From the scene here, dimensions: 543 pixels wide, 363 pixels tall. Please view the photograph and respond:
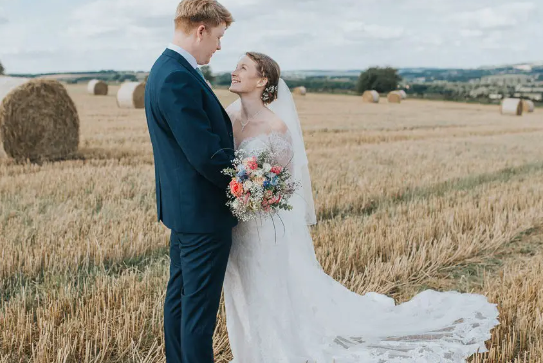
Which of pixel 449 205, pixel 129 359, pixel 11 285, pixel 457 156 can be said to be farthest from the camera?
pixel 457 156

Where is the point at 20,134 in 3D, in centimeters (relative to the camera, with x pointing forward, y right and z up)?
(1048, -471, 89)

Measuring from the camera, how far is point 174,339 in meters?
3.14

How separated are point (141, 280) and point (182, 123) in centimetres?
256

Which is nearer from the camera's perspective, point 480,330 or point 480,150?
point 480,330

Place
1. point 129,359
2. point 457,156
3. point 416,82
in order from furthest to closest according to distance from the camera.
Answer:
1. point 416,82
2. point 457,156
3. point 129,359

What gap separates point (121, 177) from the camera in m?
9.04

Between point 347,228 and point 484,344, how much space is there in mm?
2737

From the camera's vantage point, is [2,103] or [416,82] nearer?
[2,103]

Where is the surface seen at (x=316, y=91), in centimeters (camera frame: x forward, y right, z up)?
(5197, 415, 839)

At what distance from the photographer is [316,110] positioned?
1164 inches

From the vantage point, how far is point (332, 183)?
8.85m

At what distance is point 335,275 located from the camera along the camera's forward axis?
5.06 metres

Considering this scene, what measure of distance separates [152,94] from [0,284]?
9.33 feet

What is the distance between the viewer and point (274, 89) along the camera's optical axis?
3.15 m

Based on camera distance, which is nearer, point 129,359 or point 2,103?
point 129,359

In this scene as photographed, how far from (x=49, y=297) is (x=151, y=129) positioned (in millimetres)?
2053

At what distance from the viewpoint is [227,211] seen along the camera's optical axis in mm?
2916

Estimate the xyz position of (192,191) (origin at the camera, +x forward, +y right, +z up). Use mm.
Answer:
(2811, -396, -50)

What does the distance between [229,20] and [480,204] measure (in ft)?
19.7

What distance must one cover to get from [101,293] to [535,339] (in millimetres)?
3131

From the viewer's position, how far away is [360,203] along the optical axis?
309 inches

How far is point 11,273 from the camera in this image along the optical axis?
16.1ft
